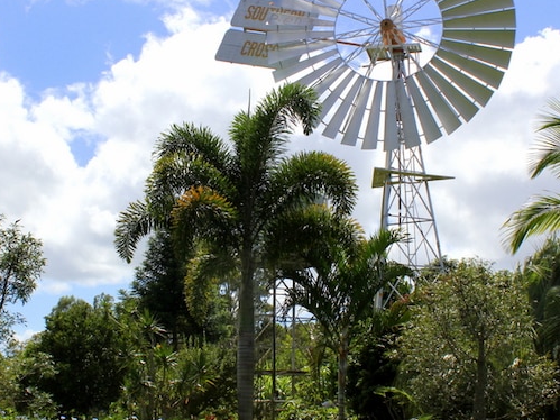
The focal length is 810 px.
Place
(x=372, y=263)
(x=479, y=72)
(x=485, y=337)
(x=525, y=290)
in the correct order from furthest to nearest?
(x=479, y=72) → (x=372, y=263) → (x=525, y=290) → (x=485, y=337)

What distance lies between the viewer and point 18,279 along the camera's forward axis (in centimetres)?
1363

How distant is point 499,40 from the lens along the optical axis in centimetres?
2209

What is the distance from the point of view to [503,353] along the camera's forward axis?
12.3m

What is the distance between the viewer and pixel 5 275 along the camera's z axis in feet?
44.5

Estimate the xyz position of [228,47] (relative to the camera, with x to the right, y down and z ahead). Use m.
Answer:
(-1.57, -4.94, 24.57)

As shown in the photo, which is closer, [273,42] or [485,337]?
[485,337]

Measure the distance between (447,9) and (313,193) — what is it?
9129 mm

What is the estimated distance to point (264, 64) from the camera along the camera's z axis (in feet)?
79.8

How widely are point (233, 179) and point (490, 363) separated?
22.8 feet

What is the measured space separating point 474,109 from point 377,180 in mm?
3680

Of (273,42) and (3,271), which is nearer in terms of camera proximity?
(3,271)

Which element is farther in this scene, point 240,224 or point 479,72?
point 479,72

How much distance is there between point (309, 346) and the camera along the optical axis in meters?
25.1

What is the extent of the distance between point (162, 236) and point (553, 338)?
93.4 ft

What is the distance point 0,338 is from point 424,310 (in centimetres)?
710

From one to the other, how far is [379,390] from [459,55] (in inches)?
400

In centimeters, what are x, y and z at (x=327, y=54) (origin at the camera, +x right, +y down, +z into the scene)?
(145, -478, 2492)

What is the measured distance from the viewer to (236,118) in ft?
56.7

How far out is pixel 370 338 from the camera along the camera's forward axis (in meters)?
20.7

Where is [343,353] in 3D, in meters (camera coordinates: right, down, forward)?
(1.49, 3.34, 19.00)

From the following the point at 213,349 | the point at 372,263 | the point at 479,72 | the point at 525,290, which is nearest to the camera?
the point at 525,290

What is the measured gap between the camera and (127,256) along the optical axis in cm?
1688
